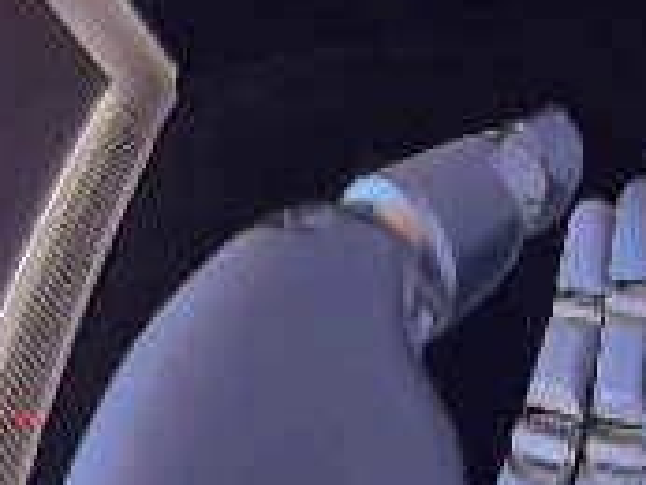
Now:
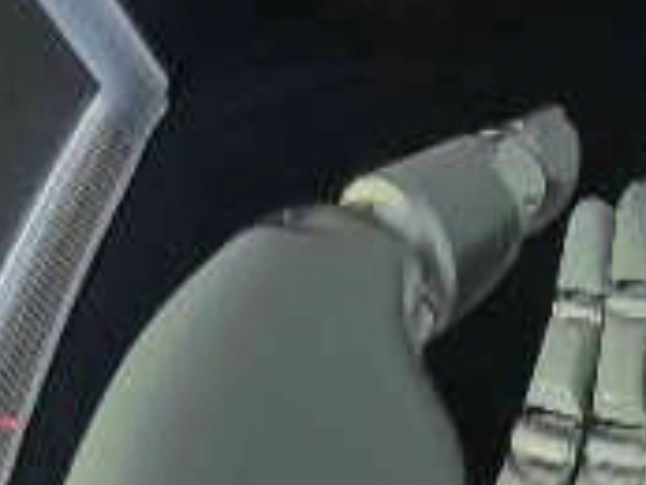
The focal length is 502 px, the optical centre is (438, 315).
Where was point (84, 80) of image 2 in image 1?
[92, 74]
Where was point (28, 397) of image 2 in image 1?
[46, 390]
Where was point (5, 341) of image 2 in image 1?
[19, 339]
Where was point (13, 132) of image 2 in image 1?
[22, 132]
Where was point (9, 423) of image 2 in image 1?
[28, 417]
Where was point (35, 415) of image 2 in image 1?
[54, 409]
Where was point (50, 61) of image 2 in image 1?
[57, 58]
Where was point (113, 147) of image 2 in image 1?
[125, 141]
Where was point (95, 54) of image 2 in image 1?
[103, 48]
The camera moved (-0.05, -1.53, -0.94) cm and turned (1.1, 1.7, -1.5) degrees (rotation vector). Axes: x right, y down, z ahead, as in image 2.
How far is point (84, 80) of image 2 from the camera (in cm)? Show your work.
Match in image 1: (92, 74)
Lens distortion: too large to triangulate
Depth ≈ 135.1 cm
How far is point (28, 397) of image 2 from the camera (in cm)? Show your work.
Match in image 1: (46, 390)
Lens distortion: too large to triangulate
Depth ≈ 118.9 cm
